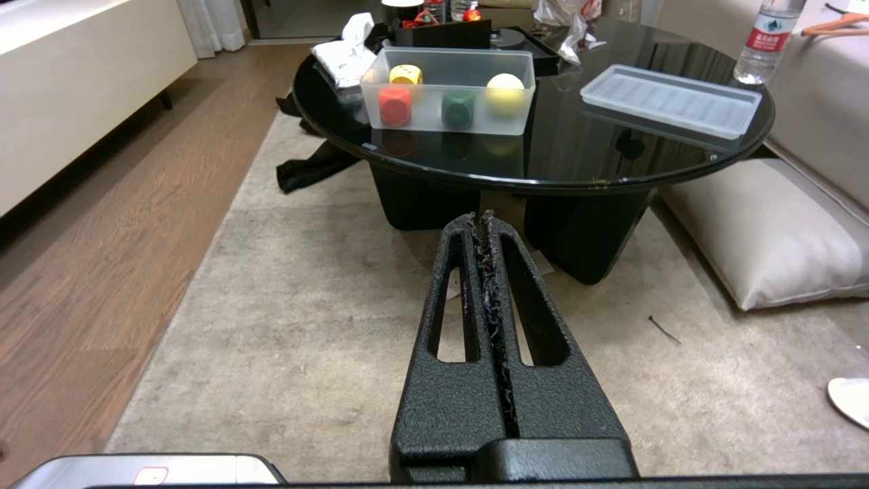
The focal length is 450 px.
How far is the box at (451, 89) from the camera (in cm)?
65.1
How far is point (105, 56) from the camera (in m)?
1.374
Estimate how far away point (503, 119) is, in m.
0.660
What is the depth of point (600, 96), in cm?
75.9
